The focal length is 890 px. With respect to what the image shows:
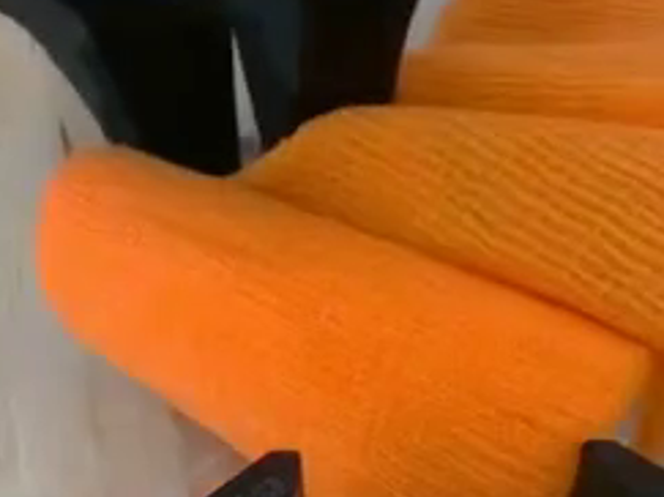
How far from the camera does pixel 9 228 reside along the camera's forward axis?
22.6 cm

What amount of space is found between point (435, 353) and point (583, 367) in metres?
0.019

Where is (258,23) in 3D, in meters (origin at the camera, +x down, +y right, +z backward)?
(-0.035, -0.011, -0.143)

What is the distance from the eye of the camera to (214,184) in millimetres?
151

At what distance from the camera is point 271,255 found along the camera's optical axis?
0.134 meters

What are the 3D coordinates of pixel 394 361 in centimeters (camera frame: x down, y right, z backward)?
(1.6, 0.9, -12.0)

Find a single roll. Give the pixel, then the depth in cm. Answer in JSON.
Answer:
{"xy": [340, 389], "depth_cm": 12.2}

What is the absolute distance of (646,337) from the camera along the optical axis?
11.5cm

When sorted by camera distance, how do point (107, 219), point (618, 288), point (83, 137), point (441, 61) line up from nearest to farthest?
point (618, 288)
point (107, 219)
point (441, 61)
point (83, 137)

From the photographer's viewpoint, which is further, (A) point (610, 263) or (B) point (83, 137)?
(B) point (83, 137)

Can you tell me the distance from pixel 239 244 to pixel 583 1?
0.101m

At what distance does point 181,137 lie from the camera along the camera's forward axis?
180mm

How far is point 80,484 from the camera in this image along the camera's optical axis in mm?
167

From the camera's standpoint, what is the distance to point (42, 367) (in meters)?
0.191

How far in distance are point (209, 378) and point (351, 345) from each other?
0.086ft

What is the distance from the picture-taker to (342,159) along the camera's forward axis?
0.469 feet

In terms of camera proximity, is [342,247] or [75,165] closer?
[342,247]
